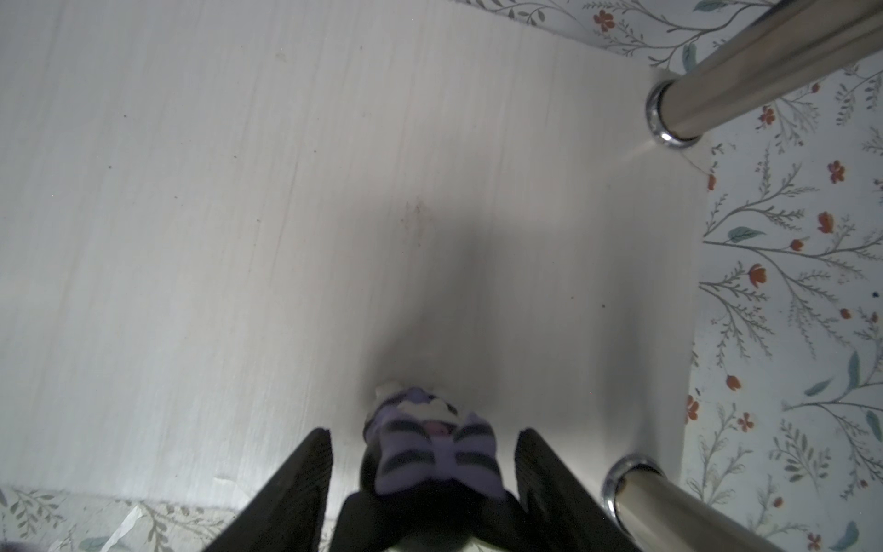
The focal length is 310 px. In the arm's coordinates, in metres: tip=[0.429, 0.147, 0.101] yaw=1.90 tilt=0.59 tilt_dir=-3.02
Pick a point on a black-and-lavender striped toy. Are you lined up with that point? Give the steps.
Black-and-lavender striped toy: at (431, 449)
Where the gripper would land: (422, 445)
Offset right in the picture ≈ -0.001 m
Offset up in the picture ≈ 0.009 m
Picture right, in the arm's axes = (cos(yaw), sin(yaw)) = (cos(1.90), sin(1.90)) = (-0.323, 0.946)
Picture up, in the arm's axes = (-sin(yaw), cos(yaw)) = (-0.946, -0.323)
Move = offset right · picture right + offset up · picture up = -0.001 · (-0.323, 0.946) + 0.009 · (-0.946, -0.323) = (-0.008, -0.004) m
Goal = tip + move = (0.429, 0.147) + (-0.008, -0.004) = (0.421, 0.143) m
Length of the move = √((-0.008)² + (-0.004)²) = 0.009 m
Lined up (within 0.02 m)? 0.009 < 0.02, so yes
